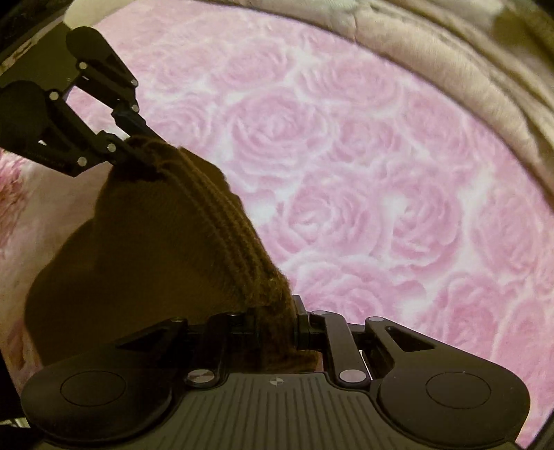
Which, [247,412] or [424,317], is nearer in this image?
[247,412]

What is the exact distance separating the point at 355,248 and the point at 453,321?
0.404 ft

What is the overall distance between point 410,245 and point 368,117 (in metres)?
0.164

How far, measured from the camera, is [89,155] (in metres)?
0.128

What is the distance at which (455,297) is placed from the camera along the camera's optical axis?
20.1 cm

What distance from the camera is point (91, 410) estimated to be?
34 mm

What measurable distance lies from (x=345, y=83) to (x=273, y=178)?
0.189m

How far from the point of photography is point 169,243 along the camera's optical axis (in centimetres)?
16.9

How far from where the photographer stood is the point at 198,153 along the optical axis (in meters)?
0.255

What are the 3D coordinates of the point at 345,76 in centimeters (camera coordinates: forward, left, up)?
(30.6, -9.4, 22.7)

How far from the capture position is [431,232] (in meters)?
0.225

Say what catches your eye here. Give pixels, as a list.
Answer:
- quilt (467, 55)

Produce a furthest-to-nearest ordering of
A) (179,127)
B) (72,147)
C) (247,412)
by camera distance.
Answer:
(179,127)
(72,147)
(247,412)

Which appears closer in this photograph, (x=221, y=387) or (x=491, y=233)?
(x=221, y=387)

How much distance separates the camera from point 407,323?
0.196m

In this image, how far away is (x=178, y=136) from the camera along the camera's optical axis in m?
0.265

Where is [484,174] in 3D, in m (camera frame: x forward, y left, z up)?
(0.252, -0.271, 0.082)

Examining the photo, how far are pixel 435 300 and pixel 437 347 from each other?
171mm
